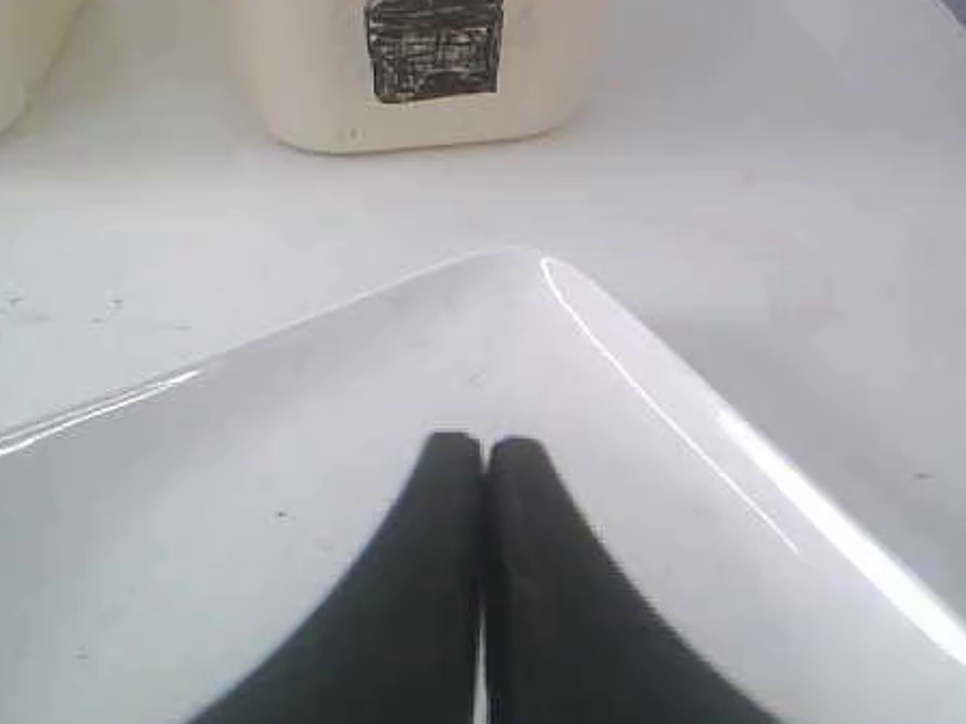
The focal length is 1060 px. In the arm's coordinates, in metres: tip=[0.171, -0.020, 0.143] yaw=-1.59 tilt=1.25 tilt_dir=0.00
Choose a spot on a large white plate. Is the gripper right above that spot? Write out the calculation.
Large white plate: pixel (230, 569)
Going straight down, the gripper lands: below the image
Offset right in the image: about -0.077 m
Offset up in the image: about 0.103 m
Image right, in the arm's axes = (cos(yaw), sin(yaw)) = (cos(-1.59), sin(-1.59)) = (-0.019, -1.000)
Image up, in the arm's axes = (-sin(yaw), cos(yaw)) = (1.000, -0.019)
Move = offset right * image right + offset up * image up = -0.077 * (-0.019, -1.000) + 0.103 * (1.000, -0.019) = (0.104, 0.075) m
Target = tip + move = (0.171, -0.020) + (0.104, 0.075) = (0.275, 0.055) m
Length of the move = sqrt(0.104^2 + 0.075^2) = 0.128 m
Lined up (within 0.02 m)? 0.128 >= 0.02, so no
